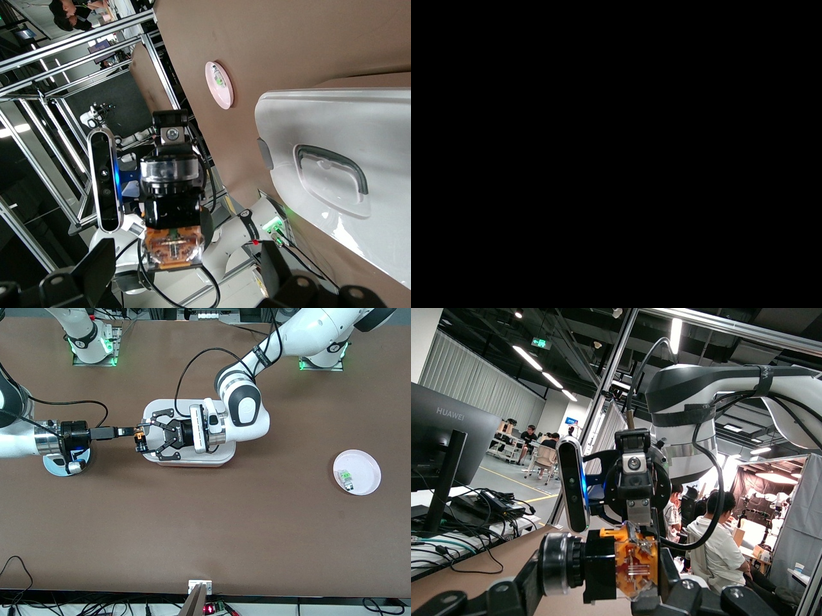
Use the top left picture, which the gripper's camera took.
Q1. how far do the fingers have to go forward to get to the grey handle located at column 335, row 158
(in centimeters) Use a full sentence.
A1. The gripper's remaining advance to be level with the grey handle located at column 335, row 158 is 15.1 centimeters.

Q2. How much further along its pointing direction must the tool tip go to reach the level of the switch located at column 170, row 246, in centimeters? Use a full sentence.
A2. Depth-wise, along the approach, the switch located at column 170, row 246 lies in front of the fingers by 9.2 centimeters.

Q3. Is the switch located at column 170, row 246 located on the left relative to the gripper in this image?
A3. Yes.

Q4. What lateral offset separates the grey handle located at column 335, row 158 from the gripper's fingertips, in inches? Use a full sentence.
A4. The left-right offset of the grey handle located at column 335, row 158 with respect to the end effector is 6.8 inches to the right.

